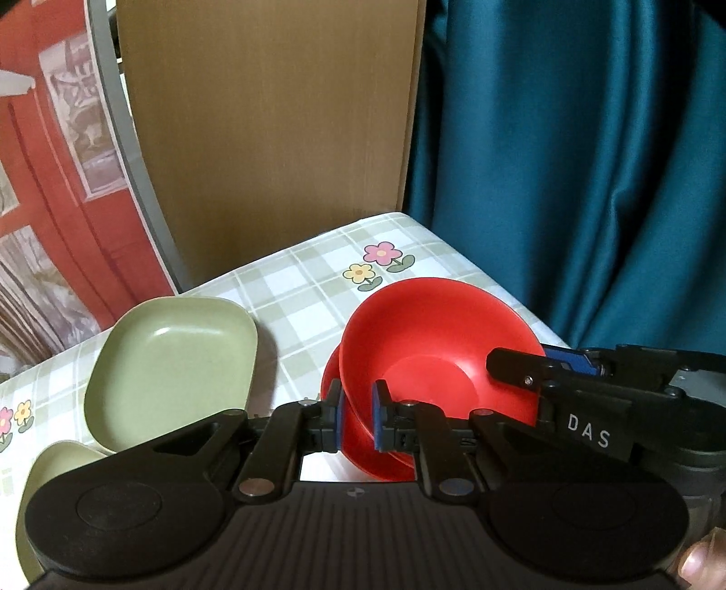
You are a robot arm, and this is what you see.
distance the point at [390, 71] and the point at [194, 331]
In centimeters, please. Just the number.
=> 32.5
Is the point at [449, 462] in front of the point at [390, 71], as seen from the camera? Yes or no?
=> yes
What's the distance to the point at [126, 353] from the camera position? In centimeters, please. Just the number.
=> 24.9
What's the camera's distance to the point at [194, 331]? In centimeters, please. Just the number.
=> 27.2
Could you estimate how far the point at [412, 247] is from the camera? In centimeters, please. Just the number.
=> 36.9
Distance from the point at [126, 353] to the point at [200, 263]? In centimeters, please. Just the number.
=> 19.7
Does the gap between the lens and the point at [153, 289] exceed 23 cm? Yes or no?
=> yes
